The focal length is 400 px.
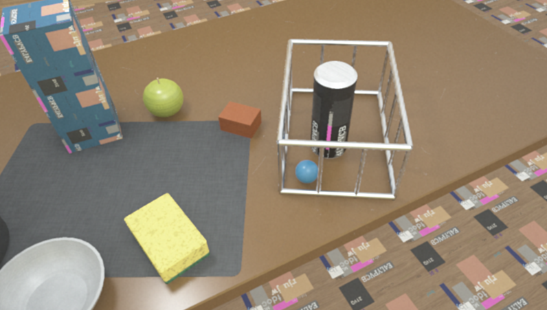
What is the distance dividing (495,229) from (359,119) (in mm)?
1073

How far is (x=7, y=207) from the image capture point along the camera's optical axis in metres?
0.534

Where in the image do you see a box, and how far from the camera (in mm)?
(61,71), 507 mm

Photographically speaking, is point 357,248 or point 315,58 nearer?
point 315,58

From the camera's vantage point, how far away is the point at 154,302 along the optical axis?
0.442 m

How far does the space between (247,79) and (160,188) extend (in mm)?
263

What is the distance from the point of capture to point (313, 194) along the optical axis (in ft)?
1.723

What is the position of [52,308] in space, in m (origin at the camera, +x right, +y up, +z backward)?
(-0.238, -0.166, -0.435)

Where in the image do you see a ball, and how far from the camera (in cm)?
[306,171], 52.4 cm

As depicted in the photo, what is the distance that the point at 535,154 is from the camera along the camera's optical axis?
1652 millimetres

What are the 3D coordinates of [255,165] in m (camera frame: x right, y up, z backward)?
(-0.026, -0.016, -0.570)

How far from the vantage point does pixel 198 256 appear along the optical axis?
0.462 meters

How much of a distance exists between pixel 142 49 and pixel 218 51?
0.148 metres

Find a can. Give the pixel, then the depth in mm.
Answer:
(332, 105), 498 mm

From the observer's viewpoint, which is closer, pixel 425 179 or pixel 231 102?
pixel 425 179

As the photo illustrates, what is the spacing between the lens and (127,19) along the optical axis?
2.500m

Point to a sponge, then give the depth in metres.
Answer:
(168, 238), 0.458 metres

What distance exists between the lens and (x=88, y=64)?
1.689 feet

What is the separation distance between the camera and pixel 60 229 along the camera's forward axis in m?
0.508

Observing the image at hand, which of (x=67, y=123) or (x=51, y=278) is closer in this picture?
(x=51, y=278)

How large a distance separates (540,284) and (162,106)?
4.319ft
